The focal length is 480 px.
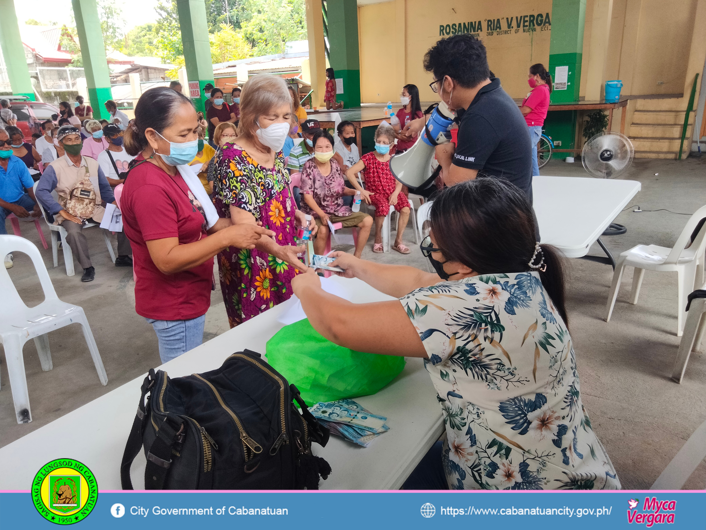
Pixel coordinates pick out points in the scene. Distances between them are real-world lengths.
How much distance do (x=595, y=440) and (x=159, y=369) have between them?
3.58ft

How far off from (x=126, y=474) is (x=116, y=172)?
484 cm

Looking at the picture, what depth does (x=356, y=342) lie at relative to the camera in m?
1.07

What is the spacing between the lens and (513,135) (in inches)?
76.3

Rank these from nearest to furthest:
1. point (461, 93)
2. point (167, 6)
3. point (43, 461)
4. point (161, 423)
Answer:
point (161, 423) → point (43, 461) → point (461, 93) → point (167, 6)

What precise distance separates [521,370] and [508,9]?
13.2 metres

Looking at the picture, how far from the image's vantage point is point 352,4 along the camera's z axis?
10109mm

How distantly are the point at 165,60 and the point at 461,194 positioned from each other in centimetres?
3043

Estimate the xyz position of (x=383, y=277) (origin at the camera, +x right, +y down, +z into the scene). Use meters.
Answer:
(0.10, 0.04, 1.60)

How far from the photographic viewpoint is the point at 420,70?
44.3 ft

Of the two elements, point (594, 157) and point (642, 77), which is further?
point (642, 77)

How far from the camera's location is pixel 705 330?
2904mm

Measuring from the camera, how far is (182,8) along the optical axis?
429 inches

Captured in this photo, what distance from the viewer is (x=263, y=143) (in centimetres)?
194

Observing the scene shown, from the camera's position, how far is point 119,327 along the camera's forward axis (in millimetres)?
3480

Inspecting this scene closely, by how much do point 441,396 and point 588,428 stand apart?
0.37 meters

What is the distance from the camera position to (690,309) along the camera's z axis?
7.81 ft

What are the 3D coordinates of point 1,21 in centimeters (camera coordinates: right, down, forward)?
(-995, -687, 1362)

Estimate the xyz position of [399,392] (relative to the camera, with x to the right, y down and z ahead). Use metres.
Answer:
(0.12, 0.34, 1.29)

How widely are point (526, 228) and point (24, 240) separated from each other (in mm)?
2616

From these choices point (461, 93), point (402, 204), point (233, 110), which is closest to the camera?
point (461, 93)

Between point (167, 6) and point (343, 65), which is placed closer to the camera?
point (343, 65)

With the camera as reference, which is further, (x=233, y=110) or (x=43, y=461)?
(x=233, y=110)
